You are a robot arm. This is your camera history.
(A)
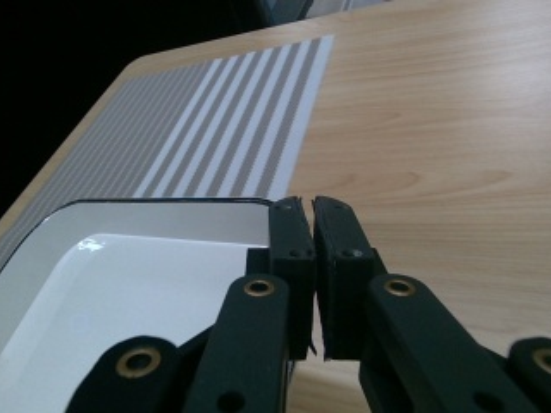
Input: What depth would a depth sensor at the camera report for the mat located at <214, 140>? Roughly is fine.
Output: 346 millimetres
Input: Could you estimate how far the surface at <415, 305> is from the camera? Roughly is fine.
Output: 64 millimetres
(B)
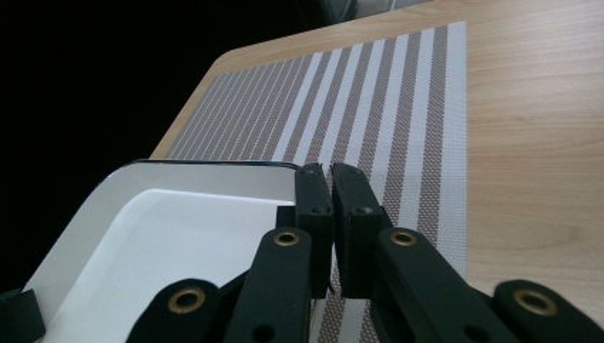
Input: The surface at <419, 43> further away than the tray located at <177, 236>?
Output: yes
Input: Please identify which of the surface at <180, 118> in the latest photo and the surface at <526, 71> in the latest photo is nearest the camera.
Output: the surface at <526, 71> in the latest photo
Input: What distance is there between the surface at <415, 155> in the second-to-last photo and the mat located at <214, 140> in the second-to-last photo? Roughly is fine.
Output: 180 millimetres
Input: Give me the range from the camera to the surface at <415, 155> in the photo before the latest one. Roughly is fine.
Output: 250 millimetres
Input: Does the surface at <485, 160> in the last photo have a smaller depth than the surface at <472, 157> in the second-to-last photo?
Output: yes
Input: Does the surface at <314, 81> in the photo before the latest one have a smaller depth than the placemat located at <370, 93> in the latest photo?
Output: no
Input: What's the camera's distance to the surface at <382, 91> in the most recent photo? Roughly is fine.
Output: 263 millimetres
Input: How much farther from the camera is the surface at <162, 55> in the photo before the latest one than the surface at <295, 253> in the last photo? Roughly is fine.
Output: 458 millimetres
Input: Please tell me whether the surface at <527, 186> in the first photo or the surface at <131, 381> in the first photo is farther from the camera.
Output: the surface at <527, 186> in the first photo
